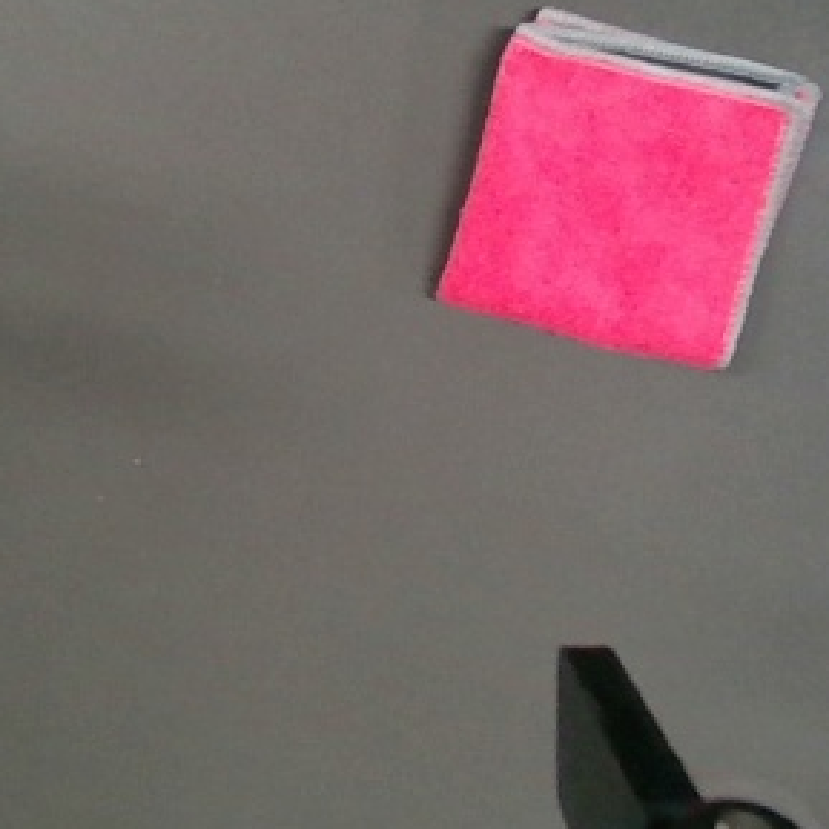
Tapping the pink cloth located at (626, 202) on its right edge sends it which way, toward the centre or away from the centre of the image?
toward the centre
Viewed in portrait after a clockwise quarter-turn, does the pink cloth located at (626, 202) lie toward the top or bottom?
bottom
